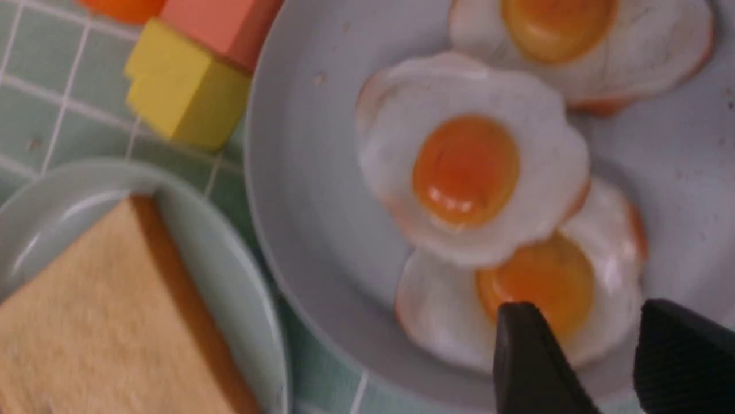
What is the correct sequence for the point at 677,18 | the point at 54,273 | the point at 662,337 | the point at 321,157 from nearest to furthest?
the point at 662,337, the point at 677,18, the point at 321,157, the point at 54,273

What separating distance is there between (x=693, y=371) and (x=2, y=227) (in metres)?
0.290

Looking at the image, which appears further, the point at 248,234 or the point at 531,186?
the point at 248,234

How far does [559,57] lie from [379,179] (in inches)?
3.17

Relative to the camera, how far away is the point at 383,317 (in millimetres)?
207

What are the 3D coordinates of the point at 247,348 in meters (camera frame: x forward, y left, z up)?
(0.227, 0.057, -0.057)

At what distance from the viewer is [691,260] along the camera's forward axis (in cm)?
17.4

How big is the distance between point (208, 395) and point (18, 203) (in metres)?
0.135

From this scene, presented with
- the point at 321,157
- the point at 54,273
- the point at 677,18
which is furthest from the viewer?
the point at 54,273

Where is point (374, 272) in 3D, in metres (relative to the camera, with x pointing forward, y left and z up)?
(0.211, 0.001, -0.023)

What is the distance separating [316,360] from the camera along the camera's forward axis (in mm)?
223

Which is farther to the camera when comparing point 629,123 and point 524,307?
point 629,123

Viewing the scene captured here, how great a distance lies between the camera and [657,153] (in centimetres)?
18.4

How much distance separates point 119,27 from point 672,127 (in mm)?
252

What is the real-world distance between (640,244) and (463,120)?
0.076m

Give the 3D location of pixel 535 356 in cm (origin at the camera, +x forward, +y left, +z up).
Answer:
(9.1, -2.7, -2.4)

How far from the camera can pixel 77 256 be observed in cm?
23.7

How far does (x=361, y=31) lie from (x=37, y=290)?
18.9cm

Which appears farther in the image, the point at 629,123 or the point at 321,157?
the point at 321,157

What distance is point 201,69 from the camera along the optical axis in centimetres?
20.3

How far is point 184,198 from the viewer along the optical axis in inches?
9.05

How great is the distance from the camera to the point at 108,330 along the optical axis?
229mm

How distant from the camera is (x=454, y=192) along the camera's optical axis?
0.191m
